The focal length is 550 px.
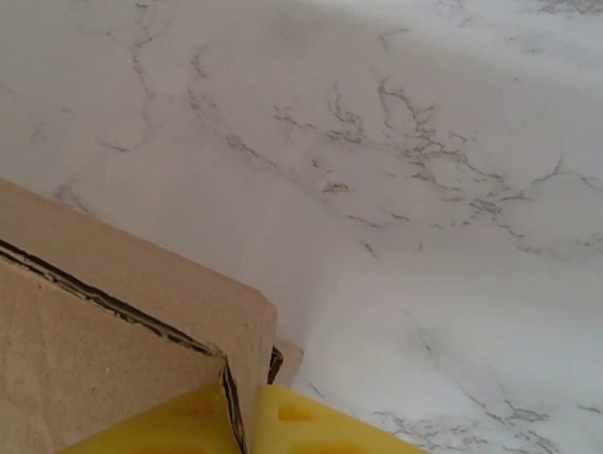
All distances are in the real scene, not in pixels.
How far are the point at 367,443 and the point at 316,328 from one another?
192mm

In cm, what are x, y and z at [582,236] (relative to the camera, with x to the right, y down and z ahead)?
(12.9, 0.4, 26.7)

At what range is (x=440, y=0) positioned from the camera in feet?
0.967

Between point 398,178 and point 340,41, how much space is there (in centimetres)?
8.1

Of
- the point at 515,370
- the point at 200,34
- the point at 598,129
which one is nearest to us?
the point at 515,370

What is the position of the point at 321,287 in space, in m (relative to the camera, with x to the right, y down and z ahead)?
(0.009, 0.029, 0.268)

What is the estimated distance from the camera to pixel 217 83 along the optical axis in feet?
0.957

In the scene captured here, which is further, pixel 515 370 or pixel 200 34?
pixel 200 34

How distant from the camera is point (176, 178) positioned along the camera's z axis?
0.282m

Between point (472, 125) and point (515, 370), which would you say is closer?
point (515, 370)

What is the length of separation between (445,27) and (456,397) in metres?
0.183

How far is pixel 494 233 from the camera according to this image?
0.883 ft

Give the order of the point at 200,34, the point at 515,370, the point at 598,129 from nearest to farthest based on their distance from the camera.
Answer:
the point at 515,370
the point at 598,129
the point at 200,34

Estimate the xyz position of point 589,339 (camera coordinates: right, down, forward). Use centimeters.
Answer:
(12.6, 4.9, 25.8)

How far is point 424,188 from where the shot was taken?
0.902 feet

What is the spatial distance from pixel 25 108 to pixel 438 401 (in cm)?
26.3

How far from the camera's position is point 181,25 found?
0.300 meters

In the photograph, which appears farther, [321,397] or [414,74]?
[414,74]

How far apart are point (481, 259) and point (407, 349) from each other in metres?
0.054

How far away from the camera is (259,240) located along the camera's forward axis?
0.898 ft

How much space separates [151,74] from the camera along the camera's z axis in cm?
29.5

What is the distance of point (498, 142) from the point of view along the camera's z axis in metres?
0.278

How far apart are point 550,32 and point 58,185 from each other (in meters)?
0.268
